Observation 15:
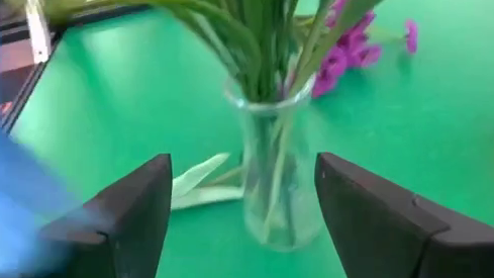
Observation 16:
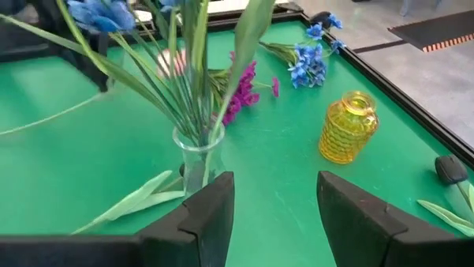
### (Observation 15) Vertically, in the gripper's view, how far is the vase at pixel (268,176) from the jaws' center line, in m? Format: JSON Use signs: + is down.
{"down_m": 0.046}

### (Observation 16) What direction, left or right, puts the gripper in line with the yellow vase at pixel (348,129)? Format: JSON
{"value": "right"}

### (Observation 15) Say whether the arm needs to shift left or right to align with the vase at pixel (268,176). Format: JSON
{"value": "right"}

